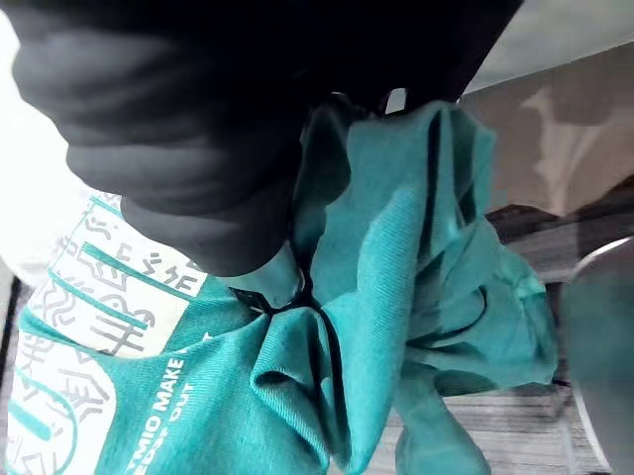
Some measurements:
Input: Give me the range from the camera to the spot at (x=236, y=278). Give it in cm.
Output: Looks like 9.2 cm.
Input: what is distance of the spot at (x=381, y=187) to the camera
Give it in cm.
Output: Around 6.7 cm.
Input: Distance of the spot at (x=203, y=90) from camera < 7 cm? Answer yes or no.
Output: Yes.
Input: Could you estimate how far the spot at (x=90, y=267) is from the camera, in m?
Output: It's 0.116 m away.
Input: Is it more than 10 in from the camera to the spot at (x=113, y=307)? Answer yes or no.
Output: No.
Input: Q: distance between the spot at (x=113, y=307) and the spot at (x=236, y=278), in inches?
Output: Somewhere around 2.2 in.
